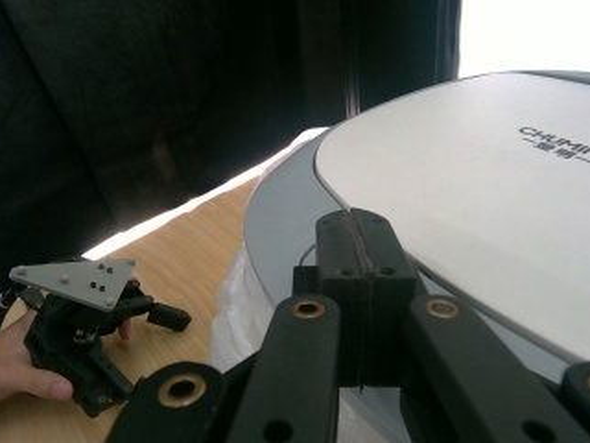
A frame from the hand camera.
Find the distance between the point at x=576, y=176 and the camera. The point at x=576, y=176 sits about 12.6 centimeters away.
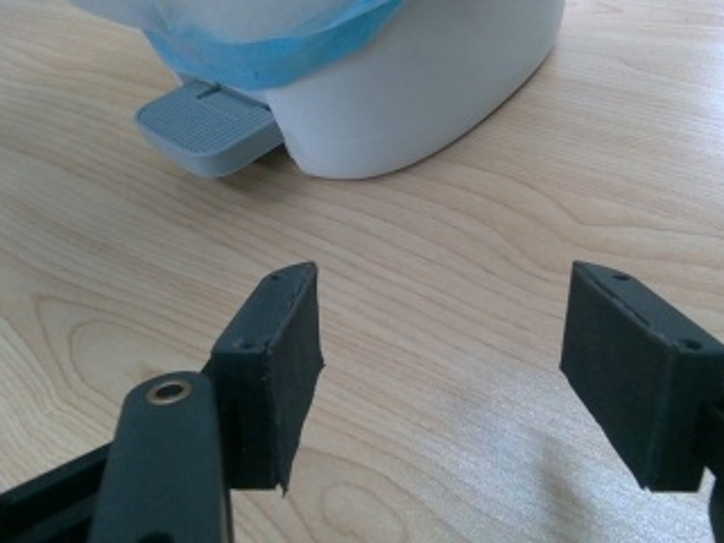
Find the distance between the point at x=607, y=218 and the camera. The point at x=607, y=218 sits about 16.9 centimeters away.
